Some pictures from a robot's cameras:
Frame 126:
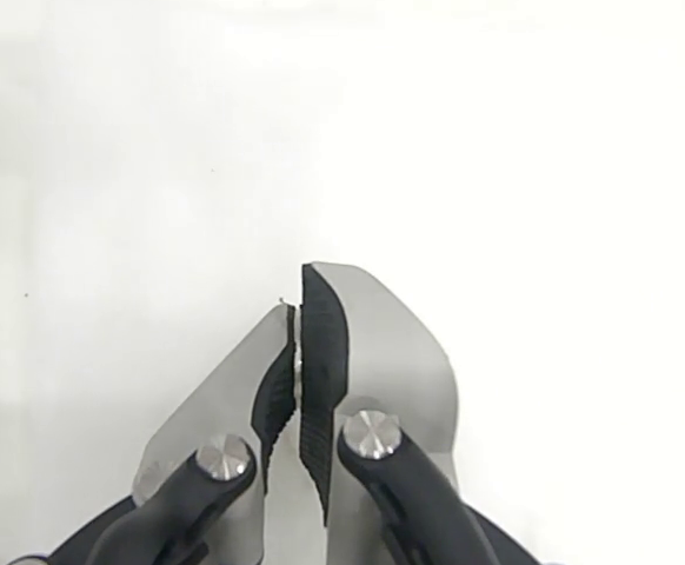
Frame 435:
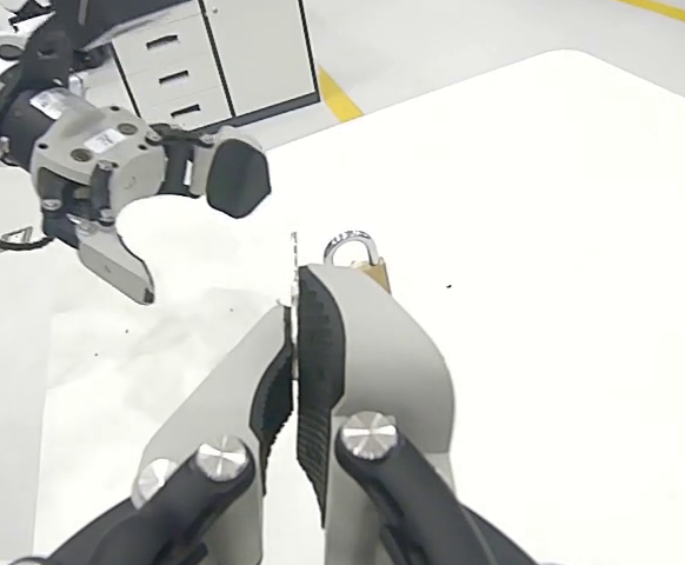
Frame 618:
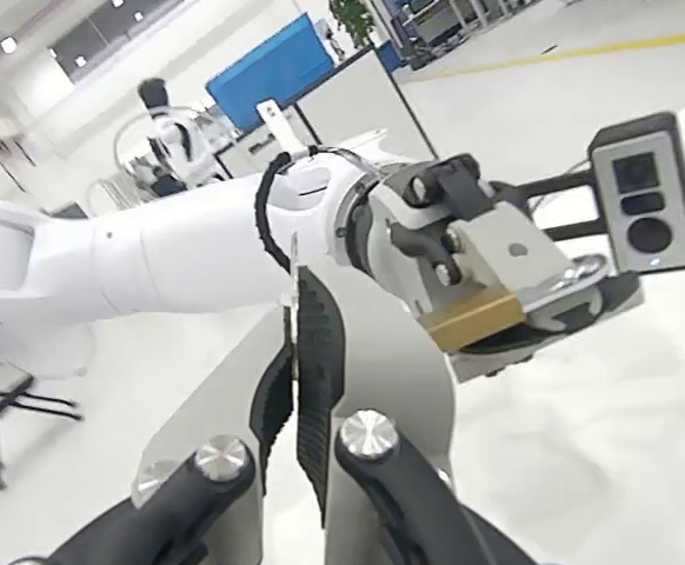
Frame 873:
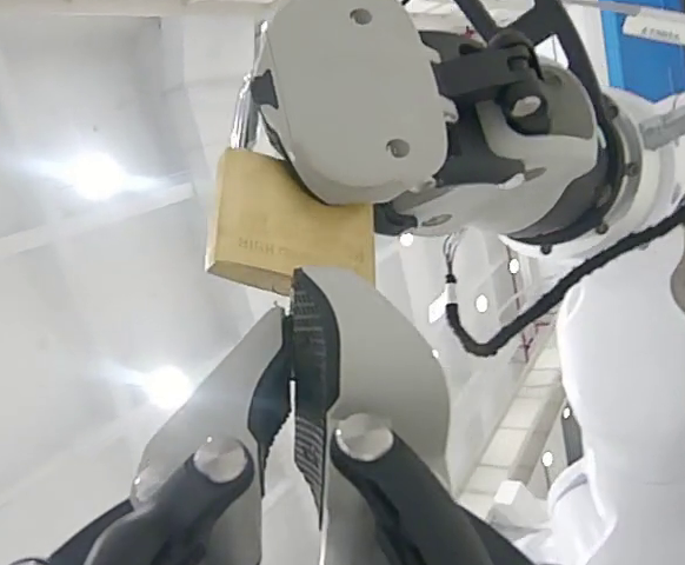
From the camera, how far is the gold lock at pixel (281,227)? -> I'd estimate 14.9 cm.
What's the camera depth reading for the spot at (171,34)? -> Looks like 407.8 cm.
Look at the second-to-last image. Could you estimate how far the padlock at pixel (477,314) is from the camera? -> Roughly 16.2 cm from the viewpoint.
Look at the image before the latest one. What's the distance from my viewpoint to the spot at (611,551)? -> About 27.5 cm.
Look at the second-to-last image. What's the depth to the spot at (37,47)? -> Estimated at 622.2 cm.
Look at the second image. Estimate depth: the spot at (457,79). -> I'd estimate 248.8 cm.
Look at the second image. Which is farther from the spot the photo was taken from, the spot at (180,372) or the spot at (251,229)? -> The spot at (251,229) is further away.
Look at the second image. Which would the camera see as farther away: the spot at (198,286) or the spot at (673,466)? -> the spot at (198,286)
